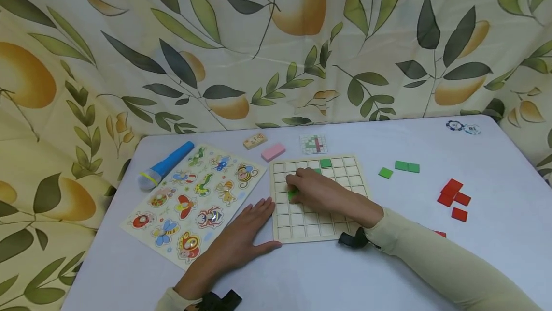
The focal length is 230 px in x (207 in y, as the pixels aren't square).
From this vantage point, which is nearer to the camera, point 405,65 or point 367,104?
point 405,65

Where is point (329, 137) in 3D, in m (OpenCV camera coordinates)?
(0.145, -0.053, 0.624)

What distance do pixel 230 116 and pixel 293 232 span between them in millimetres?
375

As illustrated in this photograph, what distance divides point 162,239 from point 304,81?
0.499 m

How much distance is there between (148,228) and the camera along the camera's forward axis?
0.516 metres

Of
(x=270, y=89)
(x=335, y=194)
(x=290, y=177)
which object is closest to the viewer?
(x=335, y=194)

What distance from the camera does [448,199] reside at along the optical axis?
487 millimetres

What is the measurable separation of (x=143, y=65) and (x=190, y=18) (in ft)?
0.546

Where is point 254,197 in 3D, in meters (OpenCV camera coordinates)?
(-0.050, 0.108, 0.537)

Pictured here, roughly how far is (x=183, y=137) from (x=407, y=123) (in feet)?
2.084

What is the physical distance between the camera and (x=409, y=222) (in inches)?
14.39

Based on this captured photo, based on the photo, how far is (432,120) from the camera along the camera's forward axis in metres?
0.634

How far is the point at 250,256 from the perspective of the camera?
0.439 meters

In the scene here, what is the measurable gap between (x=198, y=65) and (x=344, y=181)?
1.409 ft

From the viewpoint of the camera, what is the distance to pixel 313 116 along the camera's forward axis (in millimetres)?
635

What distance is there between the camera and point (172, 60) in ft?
1.593

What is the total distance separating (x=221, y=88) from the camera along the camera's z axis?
1.796 ft

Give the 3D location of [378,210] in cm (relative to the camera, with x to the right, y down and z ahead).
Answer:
(17.8, 10.6, 39.7)

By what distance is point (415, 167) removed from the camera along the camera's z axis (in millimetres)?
544

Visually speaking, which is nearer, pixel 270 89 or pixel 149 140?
pixel 270 89

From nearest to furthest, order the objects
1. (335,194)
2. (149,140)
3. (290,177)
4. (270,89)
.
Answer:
(335,194), (290,177), (270,89), (149,140)

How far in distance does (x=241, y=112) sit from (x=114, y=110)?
0.321 metres
